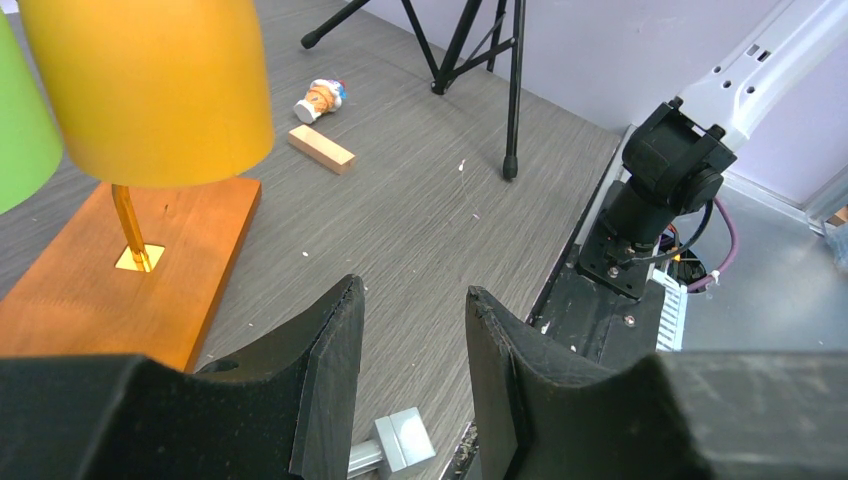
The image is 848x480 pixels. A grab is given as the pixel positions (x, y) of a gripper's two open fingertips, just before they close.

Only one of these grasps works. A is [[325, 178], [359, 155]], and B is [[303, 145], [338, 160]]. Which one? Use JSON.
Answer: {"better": "A", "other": "too_narrow"}

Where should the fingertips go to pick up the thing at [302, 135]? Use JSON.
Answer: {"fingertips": [[285, 137], [355, 169]]}

